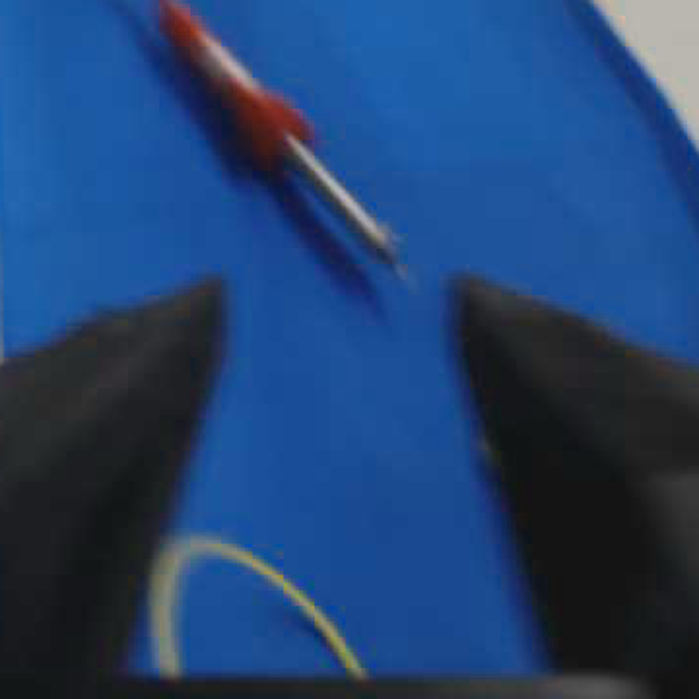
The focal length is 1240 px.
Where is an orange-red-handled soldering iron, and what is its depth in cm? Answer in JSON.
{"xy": [274, 129], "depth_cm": 46.6}
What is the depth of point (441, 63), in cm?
55.0
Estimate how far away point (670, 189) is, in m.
0.495
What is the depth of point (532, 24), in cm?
58.0
